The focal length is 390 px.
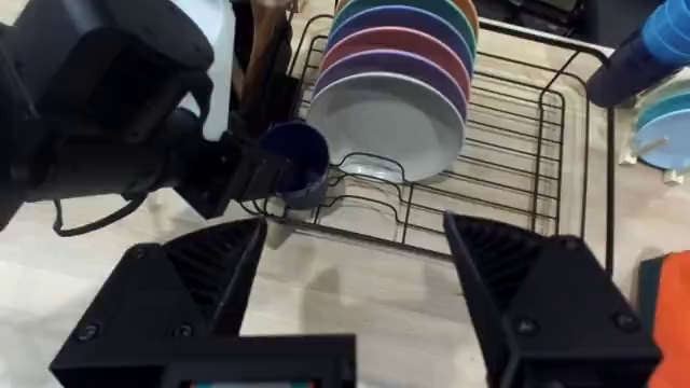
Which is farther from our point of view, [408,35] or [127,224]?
[127,224]

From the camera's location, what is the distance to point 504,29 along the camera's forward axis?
0.511 metres

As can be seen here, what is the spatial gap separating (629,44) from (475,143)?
218mm

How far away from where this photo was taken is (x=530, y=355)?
0.105 meters

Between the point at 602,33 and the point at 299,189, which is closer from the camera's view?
the point at 299,189

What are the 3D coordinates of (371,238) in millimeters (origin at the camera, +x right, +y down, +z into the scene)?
(26, 61, 479)

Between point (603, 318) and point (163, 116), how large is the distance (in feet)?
0.689

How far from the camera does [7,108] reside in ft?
0.534

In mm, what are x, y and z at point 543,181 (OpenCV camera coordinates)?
(265, -9, 537)

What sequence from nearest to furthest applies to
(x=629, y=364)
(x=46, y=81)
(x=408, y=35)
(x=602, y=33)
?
(x=629, y=364)
(x=46, y=81)
(x=408, y=35)
(x=602, y=33)

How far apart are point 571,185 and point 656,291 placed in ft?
0.525

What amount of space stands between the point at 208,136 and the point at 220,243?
145mm

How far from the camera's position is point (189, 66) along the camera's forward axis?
0.620 feet

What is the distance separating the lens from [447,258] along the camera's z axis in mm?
490

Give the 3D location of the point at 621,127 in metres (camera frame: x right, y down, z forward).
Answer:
(0.395, -0.088, 0.572)

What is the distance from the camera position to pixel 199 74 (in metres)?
0.201

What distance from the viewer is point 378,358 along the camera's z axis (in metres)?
0.457

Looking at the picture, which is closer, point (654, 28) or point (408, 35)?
point (408, 35)

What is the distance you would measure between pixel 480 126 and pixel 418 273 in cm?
22.7

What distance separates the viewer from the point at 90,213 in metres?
0.476

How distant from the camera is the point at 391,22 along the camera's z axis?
400 millimetres

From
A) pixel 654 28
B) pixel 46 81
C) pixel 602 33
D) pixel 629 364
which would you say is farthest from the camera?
pixel 602 33

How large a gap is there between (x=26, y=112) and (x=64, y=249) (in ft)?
1.227
